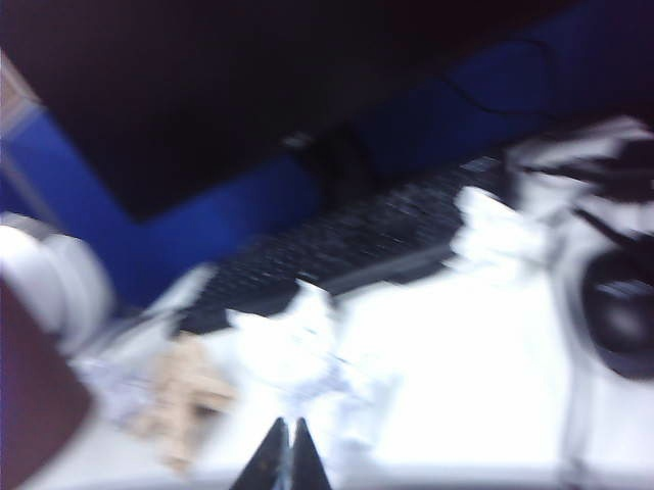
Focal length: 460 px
lateral correction for the tan ball located at 189,393 = Left.
TCP to the tan ball located at 189,393 along tool axis = 19.1 centimeters.
the black keyboard located at 337,245 distance (gripper tips) = 41.6 centimeters.
claw tip to the white ball located at 296,342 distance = 22.5 centimeters.
